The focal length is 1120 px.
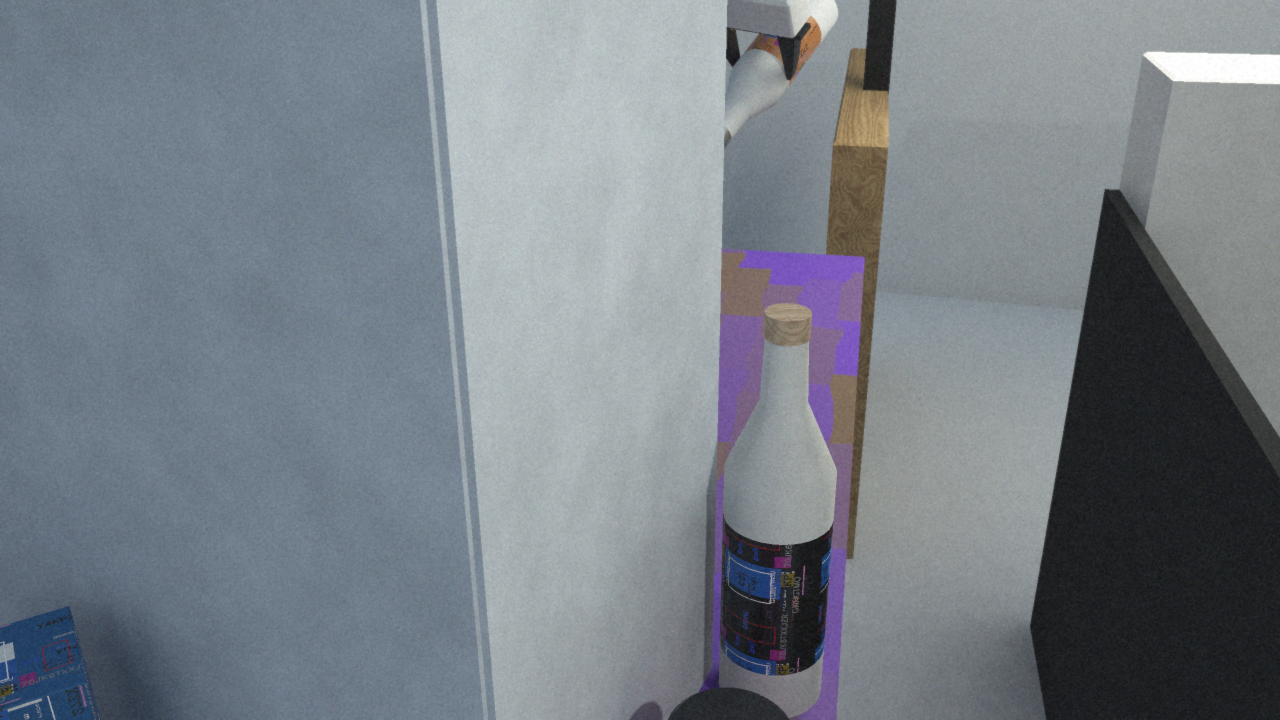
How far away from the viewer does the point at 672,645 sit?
0.754 m

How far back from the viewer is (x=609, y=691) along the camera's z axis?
0.655 m

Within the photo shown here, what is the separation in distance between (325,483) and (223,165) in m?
0.145

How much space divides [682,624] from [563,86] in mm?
418

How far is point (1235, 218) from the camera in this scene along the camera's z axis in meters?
1.415

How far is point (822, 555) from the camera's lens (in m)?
0.759

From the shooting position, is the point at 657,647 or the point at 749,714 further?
the point at 657,647

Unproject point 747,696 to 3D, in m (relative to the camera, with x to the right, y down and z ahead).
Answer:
(0.064, 0.201, 0.668)

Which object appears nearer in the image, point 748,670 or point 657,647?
point 657,647

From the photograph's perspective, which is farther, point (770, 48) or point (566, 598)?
point (770, 48)

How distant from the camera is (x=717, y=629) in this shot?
896 millimetres

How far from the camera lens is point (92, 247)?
1.642ft

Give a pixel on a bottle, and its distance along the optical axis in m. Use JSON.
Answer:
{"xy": [778, 530], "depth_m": 0.736}

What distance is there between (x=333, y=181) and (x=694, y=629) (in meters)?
0.475

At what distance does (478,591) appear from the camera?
49.2 centimetres

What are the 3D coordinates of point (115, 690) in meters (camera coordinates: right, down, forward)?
(-0.300, 0.189, 0.640)

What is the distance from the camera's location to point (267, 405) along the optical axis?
0.495m

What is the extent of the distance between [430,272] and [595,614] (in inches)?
10.27
